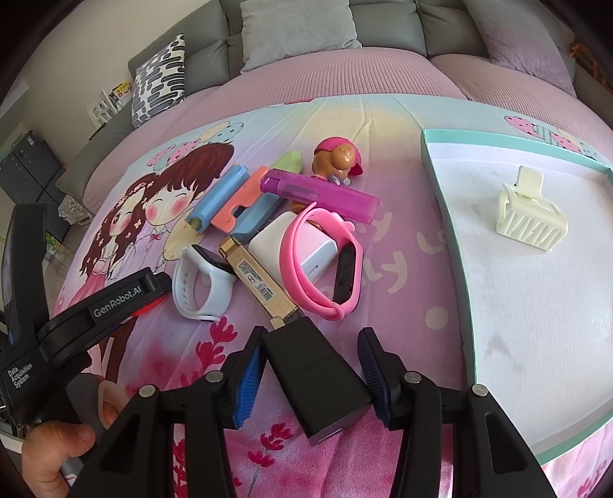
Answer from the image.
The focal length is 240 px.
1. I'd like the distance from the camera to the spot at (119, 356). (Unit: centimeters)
approximately 16.0 cm
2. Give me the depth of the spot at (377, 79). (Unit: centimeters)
approximately 30.5 cm
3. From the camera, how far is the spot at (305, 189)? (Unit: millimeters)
approximately 146 mm
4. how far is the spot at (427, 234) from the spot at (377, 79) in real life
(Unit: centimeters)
approximately 35.9 cm
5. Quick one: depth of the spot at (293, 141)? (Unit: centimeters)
approximately 22.9 cm
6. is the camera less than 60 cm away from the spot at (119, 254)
yes
